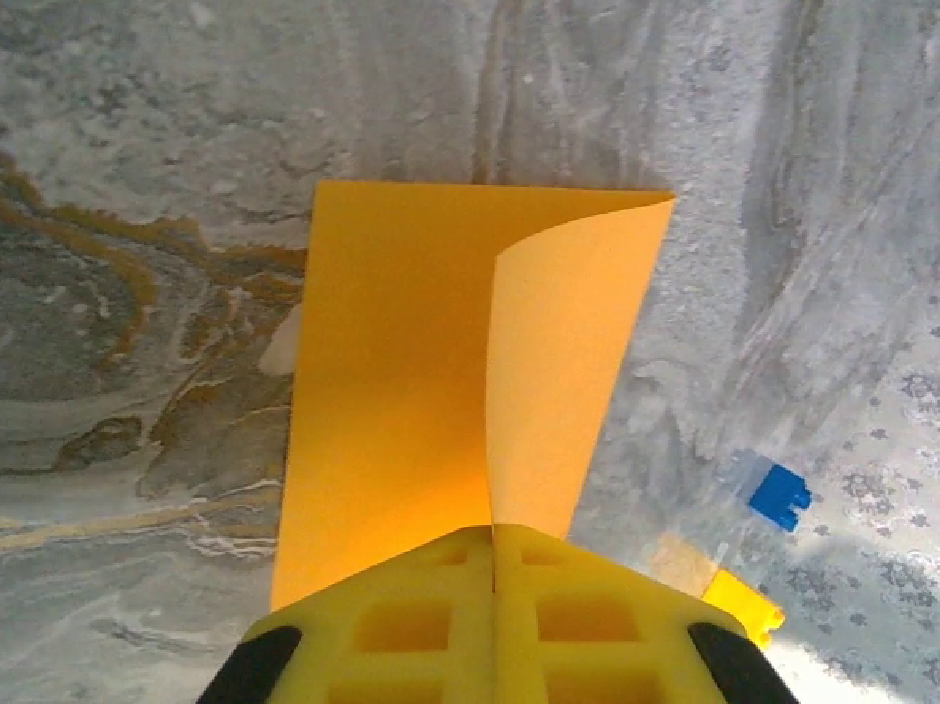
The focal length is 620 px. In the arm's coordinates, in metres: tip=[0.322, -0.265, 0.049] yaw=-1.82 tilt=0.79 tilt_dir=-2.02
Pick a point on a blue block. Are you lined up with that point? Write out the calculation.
Blue block: at (782, 491)
Where the gripper would land if lowered vertically: (365, 450)
Gap right in the image: about 0.264 m
Gap up in the image: about -0.209 m
Image right, in the arm's axes = (cos(yaw), sin(yaw)) = (cos(-1.82), sin(-1.82)) = (-0.247, -0.969)
Image up, in the arm's axes = (-sin(yaw), cos(yaw)) = (0.969, -0.247)
Move = gap right * image right + gap up * image up = 0.264 * (-0.247, -0.969) + (-0.209) * (0.969, -0.247) = (-0.268, -0.204) m
Goal = tip + move = (0.322, -0.265) + (-0.268, -0.204) = (0.054, -0.469) m
Length of the move = sqrt((-0.268)^2 + (-0.204)^2) = 0.337 m
Lined up (within 0.02 m)? 0.337 >= 0.02, so no
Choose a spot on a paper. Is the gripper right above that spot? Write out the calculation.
Paper: at (469, 312)
Where the gripper would land if lowered vertically: (365, 450)
Gap right in the image: about 0.024 m
Gap up in the image: about 0.020 m
Image right, in the arm's axes = (cos(yaw), sin(yaw)) = (cos(-1.82), sin(-1.82)) = (-0.247, -0.969)
Image up, in the arm's axes = (-sin(yaw), cos(yaw)) = (0.969, -0.247)
Move = gap right * image right + gap up * image up = 0.024 * (-0.247, -0.969) + 0.020 * (0.969, -0.247) = (0.013, -0.028) m
Goal = tip + move = (0.322, -0.265) + (0.013, -0.028) = (0.335, -0.293) m
Length of the move = sqrt(0.013^2 + (-0.028)^2) = 0.031 m
Lined up (within 0.02 m)? 0.031 >= 0.02, so no
